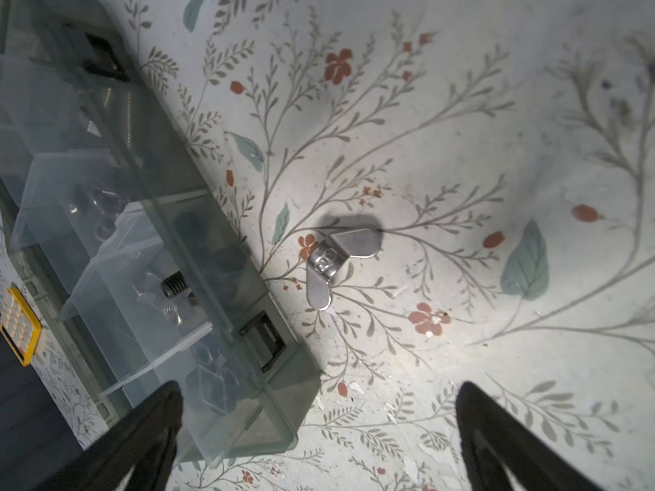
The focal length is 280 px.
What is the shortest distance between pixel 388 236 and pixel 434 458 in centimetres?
13.1

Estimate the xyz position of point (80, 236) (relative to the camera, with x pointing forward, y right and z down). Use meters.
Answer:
(0.168, -0.155, -0.005)

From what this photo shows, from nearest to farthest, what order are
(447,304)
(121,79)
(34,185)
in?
(447,304) < (121,79) < (34,185)

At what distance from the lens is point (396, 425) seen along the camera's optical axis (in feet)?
0.576

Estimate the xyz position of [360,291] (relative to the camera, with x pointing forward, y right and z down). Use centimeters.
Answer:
(15.9, 1.8, 2.4)

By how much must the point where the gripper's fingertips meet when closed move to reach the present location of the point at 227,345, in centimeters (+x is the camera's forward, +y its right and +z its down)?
(5.2, -5.0, 0.2)

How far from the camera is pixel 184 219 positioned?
0.155m

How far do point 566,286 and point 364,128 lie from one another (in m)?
0.106

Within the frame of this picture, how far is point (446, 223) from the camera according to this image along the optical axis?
0.420 ft

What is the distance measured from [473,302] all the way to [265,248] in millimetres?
123

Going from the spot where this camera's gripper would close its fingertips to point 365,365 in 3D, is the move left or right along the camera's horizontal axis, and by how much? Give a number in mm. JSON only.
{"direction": "right", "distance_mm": 27}

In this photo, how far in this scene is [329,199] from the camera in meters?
0.151

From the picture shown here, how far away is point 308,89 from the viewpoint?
13.9cm

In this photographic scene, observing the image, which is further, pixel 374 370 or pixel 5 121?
pixel 5 121

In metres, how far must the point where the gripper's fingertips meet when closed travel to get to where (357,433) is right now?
0.123

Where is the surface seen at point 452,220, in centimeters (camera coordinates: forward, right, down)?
(12.7, 5.6, -1.1)

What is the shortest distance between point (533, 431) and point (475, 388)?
0.274 feet

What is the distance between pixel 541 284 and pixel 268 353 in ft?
0.449

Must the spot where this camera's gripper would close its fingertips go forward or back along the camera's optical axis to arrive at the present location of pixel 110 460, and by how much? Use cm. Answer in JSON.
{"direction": "back", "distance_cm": 3.8}

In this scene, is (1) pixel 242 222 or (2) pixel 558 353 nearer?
(2) pixel 558 353

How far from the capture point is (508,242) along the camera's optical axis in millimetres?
119

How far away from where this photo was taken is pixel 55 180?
16.8 centimetres

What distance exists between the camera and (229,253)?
170mm

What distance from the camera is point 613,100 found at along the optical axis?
0.095m

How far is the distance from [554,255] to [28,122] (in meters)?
0.301

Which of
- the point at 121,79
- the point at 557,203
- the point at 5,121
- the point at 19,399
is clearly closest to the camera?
the point at 557,203

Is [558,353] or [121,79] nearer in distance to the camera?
[558,353]
